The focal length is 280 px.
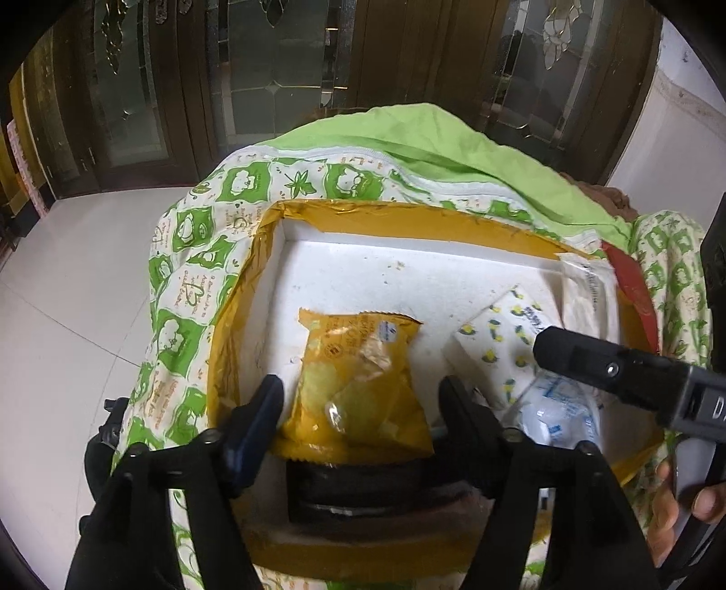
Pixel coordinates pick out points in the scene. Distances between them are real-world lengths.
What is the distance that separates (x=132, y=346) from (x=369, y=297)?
2.545 ft

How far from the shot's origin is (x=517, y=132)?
694 mm

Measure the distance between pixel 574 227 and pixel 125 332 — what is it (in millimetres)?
1029

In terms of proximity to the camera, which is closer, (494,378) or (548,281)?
(494,378)

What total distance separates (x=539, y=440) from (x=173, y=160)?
142.0 centimetres

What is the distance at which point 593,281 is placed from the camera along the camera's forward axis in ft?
0.51

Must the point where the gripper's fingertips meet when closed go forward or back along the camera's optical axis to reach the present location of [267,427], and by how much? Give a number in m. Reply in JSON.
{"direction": "back", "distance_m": 0.044}

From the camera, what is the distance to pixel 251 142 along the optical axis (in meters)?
0.87

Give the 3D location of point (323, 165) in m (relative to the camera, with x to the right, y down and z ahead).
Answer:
(-0.031, -0.109, 0.198)

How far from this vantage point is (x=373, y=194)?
0.19m

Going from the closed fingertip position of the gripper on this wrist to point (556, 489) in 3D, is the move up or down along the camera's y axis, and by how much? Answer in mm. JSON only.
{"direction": "down", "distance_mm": 19}

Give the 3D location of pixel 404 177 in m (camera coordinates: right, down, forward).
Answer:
(0.036, -0.107, 0.215)

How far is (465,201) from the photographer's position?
22.0 cm

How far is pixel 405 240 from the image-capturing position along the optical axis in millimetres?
197

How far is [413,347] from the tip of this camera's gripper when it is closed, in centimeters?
4.6

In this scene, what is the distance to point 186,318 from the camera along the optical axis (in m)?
0.16

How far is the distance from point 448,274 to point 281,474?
168 mm

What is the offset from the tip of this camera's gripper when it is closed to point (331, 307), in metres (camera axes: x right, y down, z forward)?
(-0.018, -0.034, 0.039)

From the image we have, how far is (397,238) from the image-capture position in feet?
0.64

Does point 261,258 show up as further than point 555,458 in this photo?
Yes

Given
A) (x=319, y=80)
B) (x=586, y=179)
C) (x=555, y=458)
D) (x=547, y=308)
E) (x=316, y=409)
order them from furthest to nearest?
(x=586, y=179)
(x=319, y=80)
(x=547, y=308)
(x=316, y=409)
(x=555, y=458)

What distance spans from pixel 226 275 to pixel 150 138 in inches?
50.75

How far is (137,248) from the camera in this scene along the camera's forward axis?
78.8cm

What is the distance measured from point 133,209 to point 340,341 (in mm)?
1397

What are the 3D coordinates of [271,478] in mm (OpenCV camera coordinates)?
(-44, 83, 111)

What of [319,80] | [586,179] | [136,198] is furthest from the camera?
[136,198]

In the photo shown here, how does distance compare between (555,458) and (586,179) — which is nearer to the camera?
(555,458)
